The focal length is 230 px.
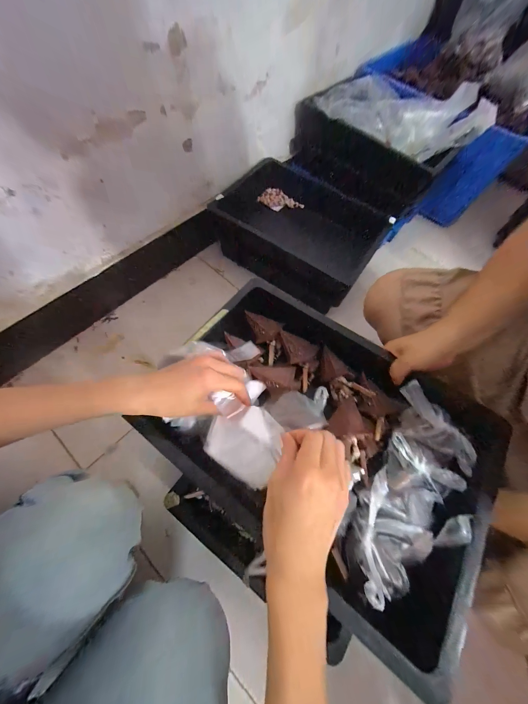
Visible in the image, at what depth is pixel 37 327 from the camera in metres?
0.52

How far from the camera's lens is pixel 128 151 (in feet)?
1.56

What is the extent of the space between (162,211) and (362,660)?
4.495 feet

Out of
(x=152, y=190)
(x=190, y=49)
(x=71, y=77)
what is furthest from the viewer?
(x=152, y=190)

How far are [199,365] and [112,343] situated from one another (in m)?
0.54

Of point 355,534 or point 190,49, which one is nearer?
point 355,534

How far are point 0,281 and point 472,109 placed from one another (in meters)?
1.22

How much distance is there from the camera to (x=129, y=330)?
680 millimetres

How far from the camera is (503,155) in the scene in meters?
0.68

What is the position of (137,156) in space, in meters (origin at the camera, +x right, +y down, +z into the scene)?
(-0.266, -0.412, 0.492)

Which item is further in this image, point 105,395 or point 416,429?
point 416,429

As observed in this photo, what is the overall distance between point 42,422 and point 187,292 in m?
0.54

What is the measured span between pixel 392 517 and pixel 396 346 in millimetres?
228

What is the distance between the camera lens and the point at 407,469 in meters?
0.33

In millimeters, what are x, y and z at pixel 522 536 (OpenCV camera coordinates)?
(323, 231, 292)

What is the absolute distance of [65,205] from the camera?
44.7cm

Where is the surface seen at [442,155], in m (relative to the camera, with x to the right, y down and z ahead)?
(0.487, -0.534, 0.637)

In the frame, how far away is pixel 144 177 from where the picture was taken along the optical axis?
55.2cm

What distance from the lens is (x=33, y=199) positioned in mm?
408

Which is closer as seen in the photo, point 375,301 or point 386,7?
point 375,301

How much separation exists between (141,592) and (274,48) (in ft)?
3.32

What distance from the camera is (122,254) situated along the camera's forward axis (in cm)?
58.2

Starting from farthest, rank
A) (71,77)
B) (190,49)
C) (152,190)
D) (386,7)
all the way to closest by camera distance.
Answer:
(386,7) → (152,190) → (190,49) → (71,77)
